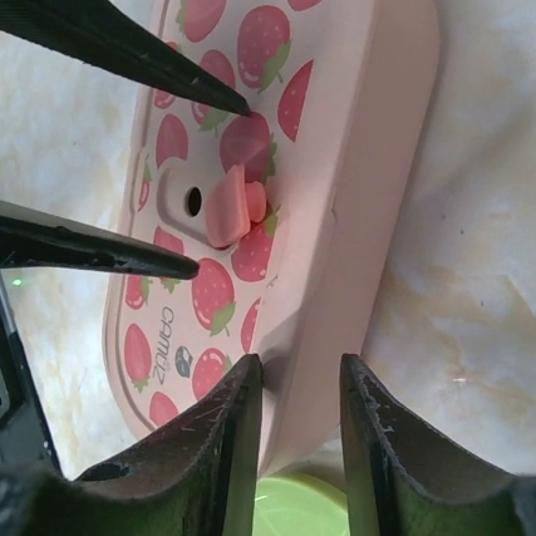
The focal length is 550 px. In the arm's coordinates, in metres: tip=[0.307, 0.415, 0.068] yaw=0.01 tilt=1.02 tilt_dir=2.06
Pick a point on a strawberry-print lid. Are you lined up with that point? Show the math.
Strawberry-print lid: pixel (244, 29)
Where the gripper would land if lowered straight down: (302, 365)
Error right in the picture ≈ -0.017 m
Error up in the picture ≈ 0.094 m
Picture right, in the arm's axes = (cos(yaw), sin(yaw)) = (cos(0.01), sin(0.01)) = (1.000, 0.010)
Picture up, in the arm's axes = (-sin(yaw), cos(yaw)) = (-0.010, 1.000)
Move = error right * picture right + error up * picture up = -0.017 * (1.000, 0.010) + 0.094 * (-0.010, 1.000) = (-0.018, 0.094) m
New position = tip + move = (0.307, 0.415) + (-0.018, 0.094) = (0.289, 0.509) m
Distance to move = sqrt((-0.018)^2 + 0.094^2) = 0.096 m
Lined up (within 0.02 m)? 0.096 >= 0.02, so no
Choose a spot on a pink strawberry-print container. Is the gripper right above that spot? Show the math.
Pink strawberry-print container: pixel (321, 48)
Where the gripper would land if lowered straight down: (302, 365)
Error right in the picture ≈ 0.012 m
Error up in the picture ≈ 0.081 m
Picture right, in the arm's axes = (cos(yaw), sin(yaw)) = (cos(0.01), sin(0.01)) = (1.000, 0.010)
Picture up, in the arm's axes = (-sin(yaw), cos(yaw)) = (-0.010, 1.000)
Move = error right * picture right + error up * picture up = 0.012 * (1.000, 0.010) + 0.081 * (-0.010, 1.000) = (0.011, 0.081) m
New position = tip + move = (0.307, 0.415) + (0.011, 0.081) = (0.318, 0.496) m
Distance to move = sqrt(0.011^2 + 0.081^2) = 0.082 m
Lined up (within 0.02 m)? 0.082 >= 0.02, so no
